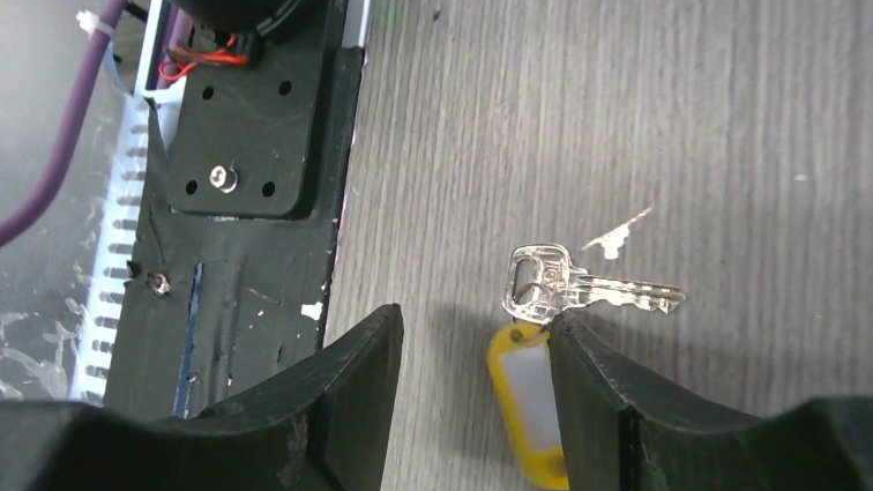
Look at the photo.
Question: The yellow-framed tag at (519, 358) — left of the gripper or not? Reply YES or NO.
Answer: NO

